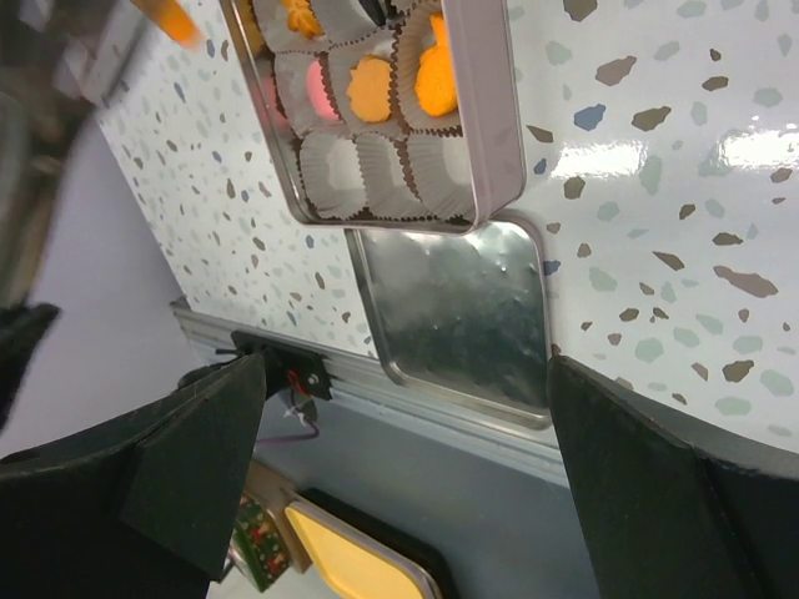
Q1. Should the hand be moved left or right to match up with the lid seen at column 456, row 312?
A1. right

Q2. How much farther forward along the approach axis is the lid seen at column 456, row 312 than the fingertips?
A2. 0.179 m

